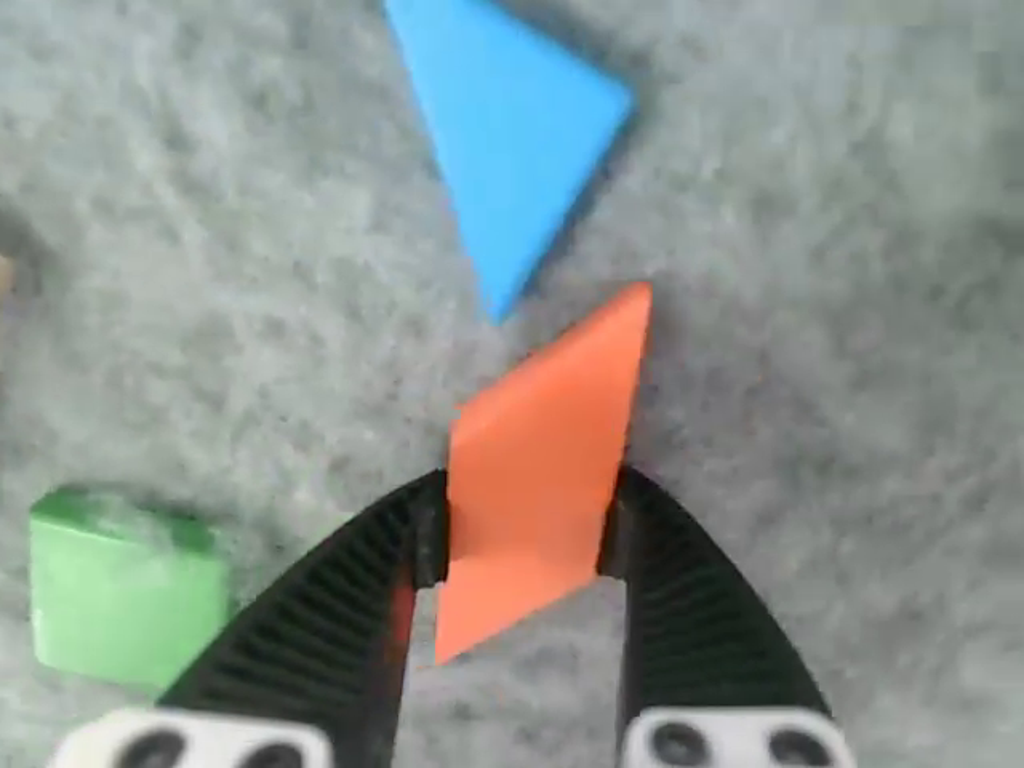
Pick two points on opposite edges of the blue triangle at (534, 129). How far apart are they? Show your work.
True span ≈ 2.3 cm
Edge pixels: (437, 162), (632, 97)
Apparent span = sqrt((632 - 437)^2 + (162 - 97)^2) = 206 px
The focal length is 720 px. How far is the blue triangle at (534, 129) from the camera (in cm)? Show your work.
Distance = focal length * true span / apparent span = 720 * 2.3 / 206 = 8.0 cm
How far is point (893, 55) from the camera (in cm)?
8.1
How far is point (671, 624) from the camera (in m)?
0.090
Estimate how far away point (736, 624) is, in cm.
9.0
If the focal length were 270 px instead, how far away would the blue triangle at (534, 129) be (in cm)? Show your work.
Distance = focal length * true span / apparent span = 270 * 2.3 / 206 = 3.0 cm
